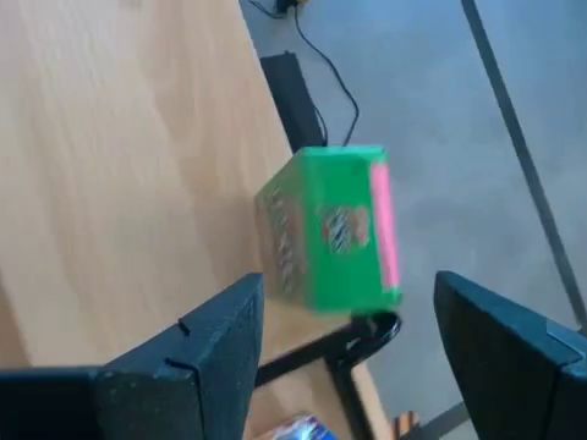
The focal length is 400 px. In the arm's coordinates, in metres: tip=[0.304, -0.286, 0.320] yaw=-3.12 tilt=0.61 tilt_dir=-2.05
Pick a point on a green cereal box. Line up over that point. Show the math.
Green cereal box: pixel (330, 230)
Going straight down, the gripper lands at: (252, 286)
Offset right in the image ≈ 0.013 m
Offset up in the image ≈ 0.024 m
Image right, in the arm's axes = (cos(yaw), sin(yaw)) = (cos(-3.12), sin(-3.12)) = (-1.000, -0.022)
Image up, in the arm's axes = (-sin(yaw), cos(yaw)) = (0.022, -1.000)
Move = offset right · image right + offset up · image up = 0.013 · (-1.000, -0.022) + 0.024 · (0.022, -1.000) = (-0.012, -0.024) m
Goal = tip + move = (0.304, -0.286) + (-0.012, -0.024) = (0.292, -0.310) m
Distance to move = √((-0.012)² + (-0.024)²) = 0.027 m
Lined up already (within 0.02 m)? 0.027 ≥ 0.02, so no
